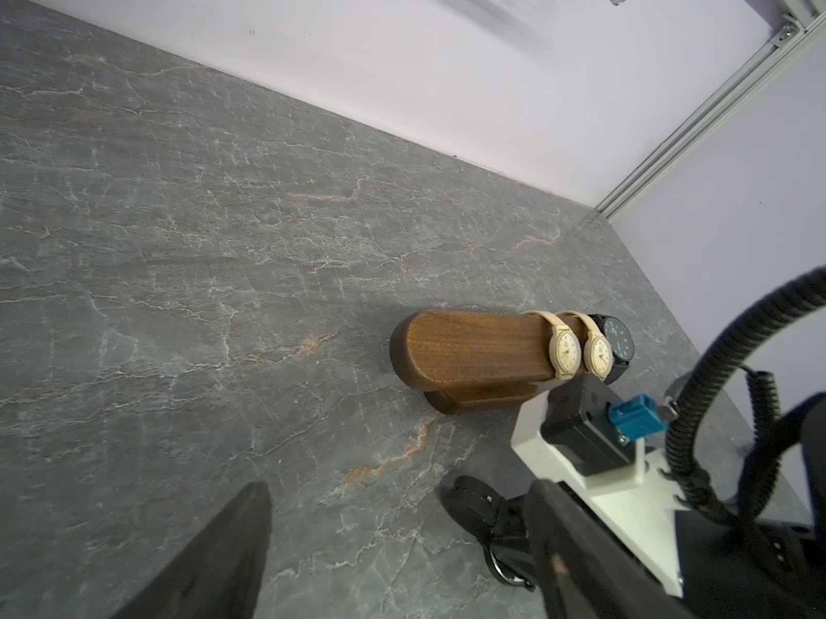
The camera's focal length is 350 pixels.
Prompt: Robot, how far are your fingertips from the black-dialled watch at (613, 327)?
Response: Close to 30.5 cm.

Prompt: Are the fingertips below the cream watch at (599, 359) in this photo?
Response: Yes.

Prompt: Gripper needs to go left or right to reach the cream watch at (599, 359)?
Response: It's right for the cream watch at (599, 359).

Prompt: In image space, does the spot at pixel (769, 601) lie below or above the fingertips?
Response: The spot at pixel (769, 601) appears below the fingertips in the photo.

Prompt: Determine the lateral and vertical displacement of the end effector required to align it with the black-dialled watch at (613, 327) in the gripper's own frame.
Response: Go 20.4 cm right and 7.4 cm down.

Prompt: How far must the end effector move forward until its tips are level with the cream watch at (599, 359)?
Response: 18.0 cm along the approach axis.

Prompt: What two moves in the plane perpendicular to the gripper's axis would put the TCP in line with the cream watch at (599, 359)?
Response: The gripper should go 17.5 cm right and 8.3 cm down.

